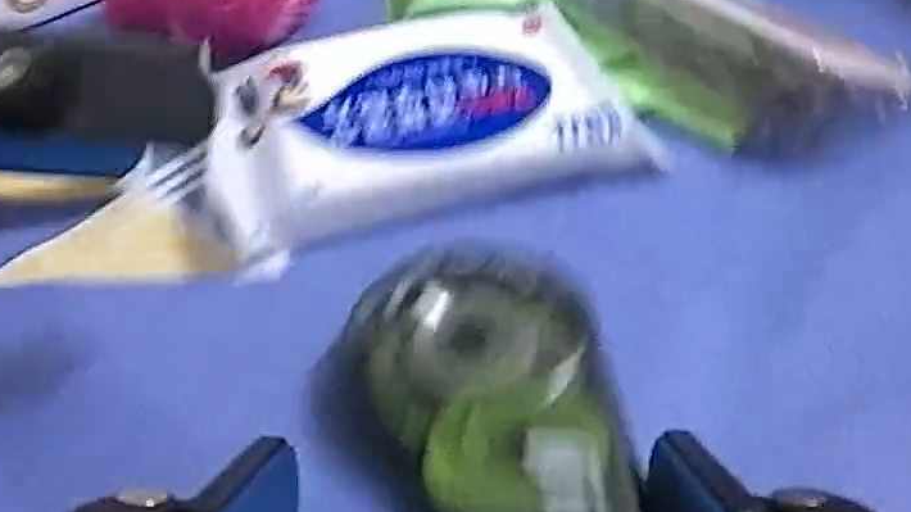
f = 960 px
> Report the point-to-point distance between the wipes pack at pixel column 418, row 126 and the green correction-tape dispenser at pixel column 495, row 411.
about 11.2 cm
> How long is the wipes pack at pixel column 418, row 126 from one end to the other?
about 10.5 cm
